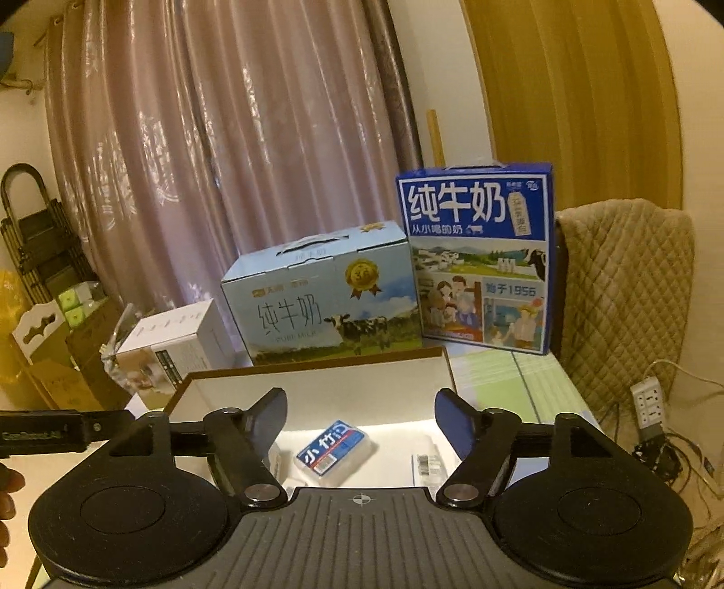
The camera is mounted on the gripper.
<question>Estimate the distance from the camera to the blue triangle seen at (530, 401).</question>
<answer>I don't see the blue triangle anywhere in the frame.</answer>
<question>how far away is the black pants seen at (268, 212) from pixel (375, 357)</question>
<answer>I can't find the black pants in this picture.</answer>
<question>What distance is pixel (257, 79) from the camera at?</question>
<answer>108.0 cm.</answer>
